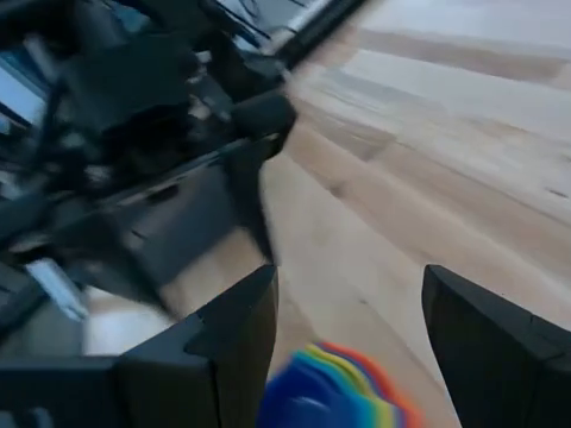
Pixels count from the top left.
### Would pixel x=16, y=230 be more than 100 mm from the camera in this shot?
yes

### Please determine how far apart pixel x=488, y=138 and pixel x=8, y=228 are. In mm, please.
roughly 321 mm

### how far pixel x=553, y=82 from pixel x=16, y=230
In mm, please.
roughly 376 mm

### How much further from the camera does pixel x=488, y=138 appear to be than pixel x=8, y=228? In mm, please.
roughly 98 mm

